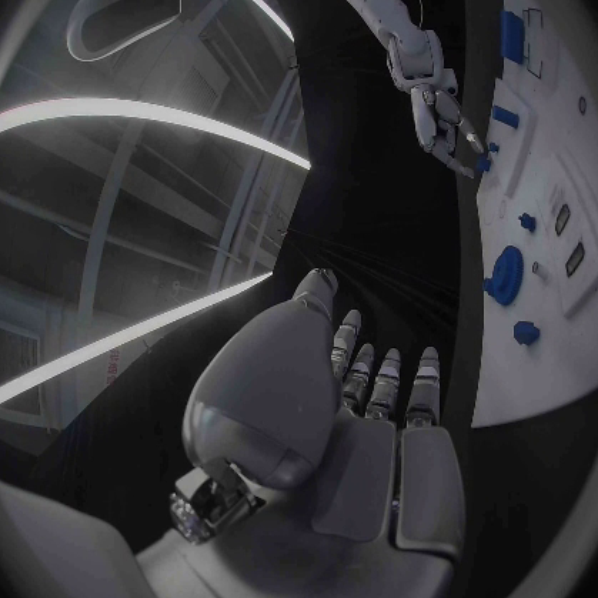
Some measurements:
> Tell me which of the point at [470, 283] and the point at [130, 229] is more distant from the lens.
the point at [130, 229]
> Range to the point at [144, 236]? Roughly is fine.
6 ft
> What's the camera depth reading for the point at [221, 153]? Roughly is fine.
7 ft
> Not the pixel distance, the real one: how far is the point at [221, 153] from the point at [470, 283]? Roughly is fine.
9 ft
